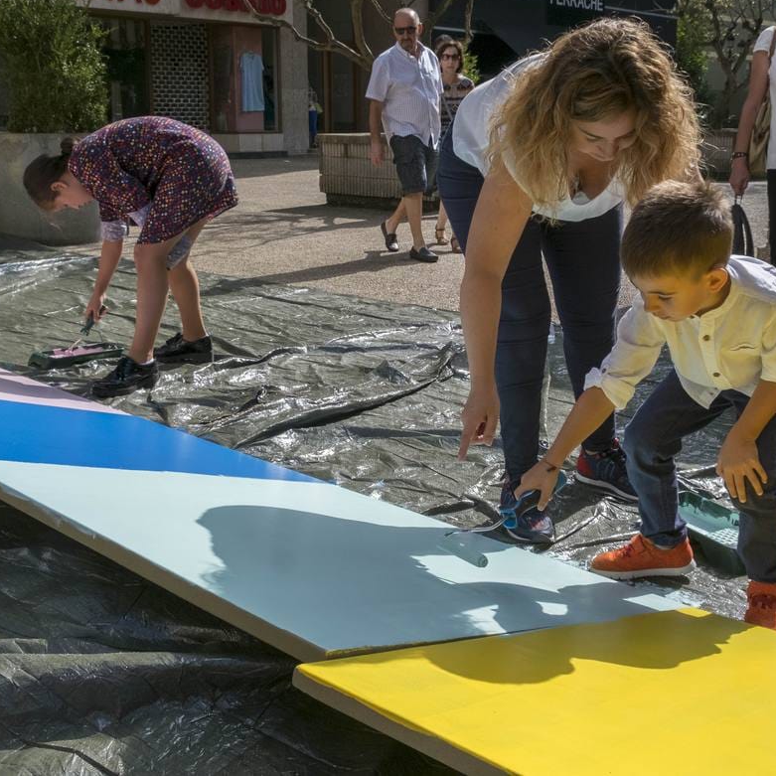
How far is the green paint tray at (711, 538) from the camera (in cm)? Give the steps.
Endpoints: (681, 489), (744, 575)
True size ≈ 29.6 cm
Size in the image = √((744 − 681)² + (575 − 489)²) = 107 px
Focal length ≈ 1030 px
Distance from the camera = focal length × true size ÷ size in the image = 1030 × 29.6 ÷ 107 = 284.9 cm
